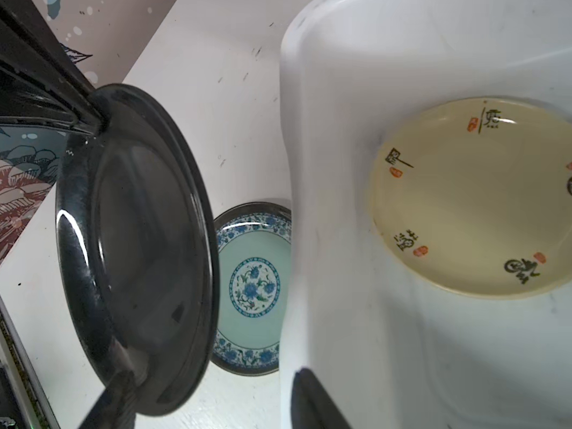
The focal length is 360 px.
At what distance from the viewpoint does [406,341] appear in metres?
0.31

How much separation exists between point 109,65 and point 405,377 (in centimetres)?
62.7

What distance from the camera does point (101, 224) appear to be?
0.20 meters

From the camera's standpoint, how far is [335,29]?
26.5 cm

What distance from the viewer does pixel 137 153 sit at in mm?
172

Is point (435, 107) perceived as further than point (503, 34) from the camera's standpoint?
Yes

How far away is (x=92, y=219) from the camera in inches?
7.78

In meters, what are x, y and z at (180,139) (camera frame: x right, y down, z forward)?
(-0.043, -0.029, 0.140)

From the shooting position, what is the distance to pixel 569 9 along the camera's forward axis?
272 mm

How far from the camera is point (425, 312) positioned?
0.31 metres

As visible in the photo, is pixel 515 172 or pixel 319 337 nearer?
pixel 319 337

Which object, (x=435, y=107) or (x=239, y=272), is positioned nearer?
(x=435, y=107)

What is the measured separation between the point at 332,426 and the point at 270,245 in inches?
11.53

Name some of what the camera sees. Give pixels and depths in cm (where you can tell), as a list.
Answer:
- plain black plate (140, 253)
- cream-yellow plate (491, 197): 31.9 cm

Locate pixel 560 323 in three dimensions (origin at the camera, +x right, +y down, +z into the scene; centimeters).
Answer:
(17.3, 6.4, 28.6)

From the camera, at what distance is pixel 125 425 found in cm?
8.3

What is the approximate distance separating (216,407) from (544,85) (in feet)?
1.23

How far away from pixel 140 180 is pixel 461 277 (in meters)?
0.24
